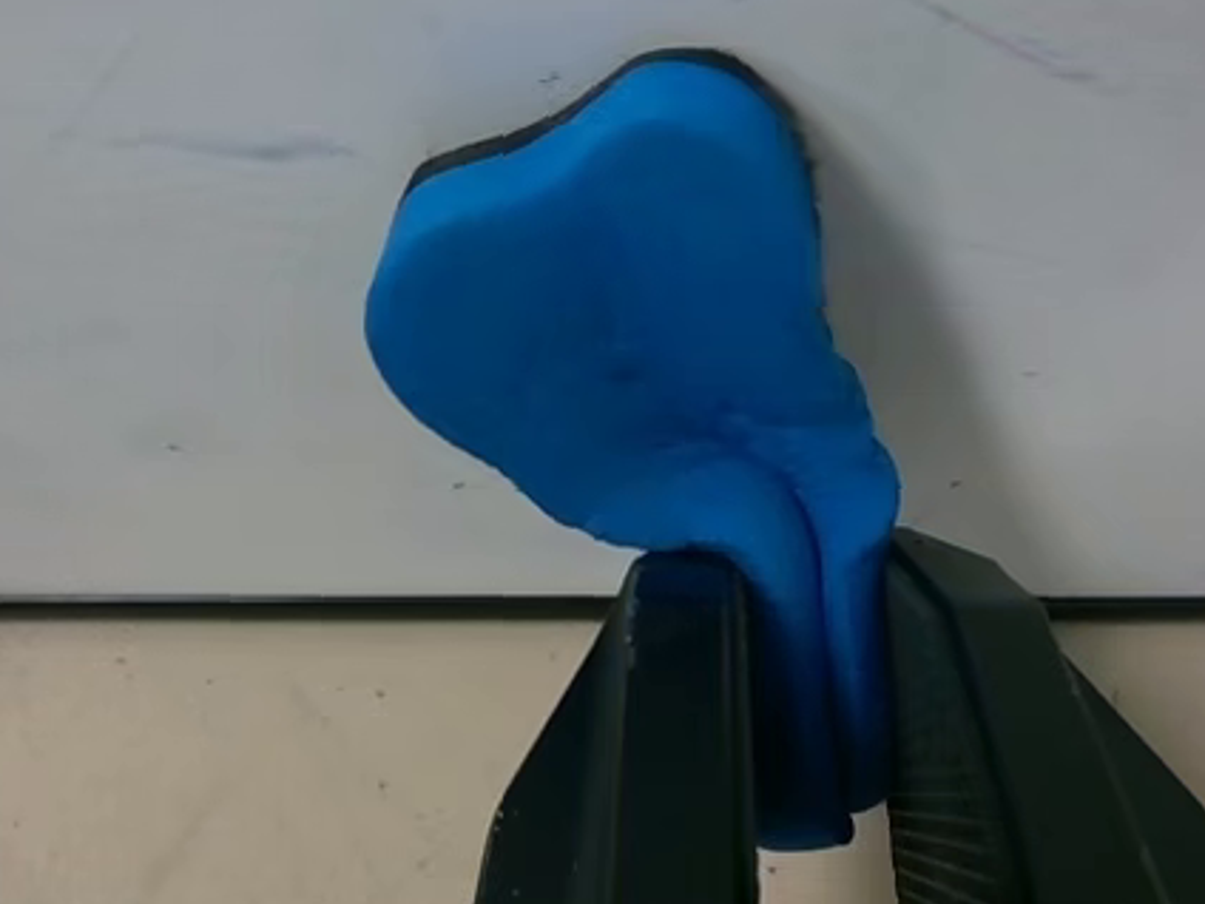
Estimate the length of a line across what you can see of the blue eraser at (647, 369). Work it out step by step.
Actual span ≈ 5.9 cm
Edge pixels: (529, 130), (863, 808)
Span in pixels = √((863 − 529)² + (808 − 130)²) = 756 px
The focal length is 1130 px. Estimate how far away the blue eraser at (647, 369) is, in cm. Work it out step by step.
Distance = focal length × actual span ÷ span in pixels = 1130 × 5.9 ÷ 756 = 8.8 cm
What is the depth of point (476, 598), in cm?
14.2
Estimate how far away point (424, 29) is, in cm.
8.3
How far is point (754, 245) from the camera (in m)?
0.08
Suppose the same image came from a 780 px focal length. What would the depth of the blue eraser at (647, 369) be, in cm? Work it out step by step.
Distance = focal length × actual span ÷ span in pixels = 780 × 5.9 ÷ 756 = 6.1 cm
